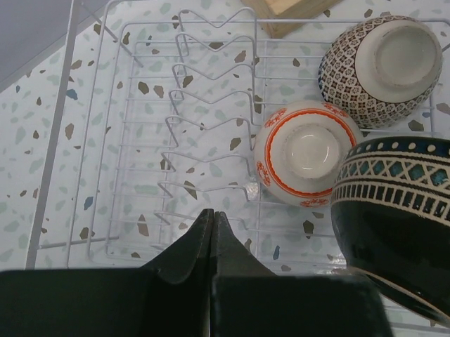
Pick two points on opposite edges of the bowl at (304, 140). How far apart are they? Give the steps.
True size ≈ 10.0 cm
Opposite edges: (278, 197), (326, 102)
Apparent size = √((326 − 278)² + (197 − 102)²) = 106 px
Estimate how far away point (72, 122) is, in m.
0.369
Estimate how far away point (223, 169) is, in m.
0.338
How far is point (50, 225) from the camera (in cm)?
34.8
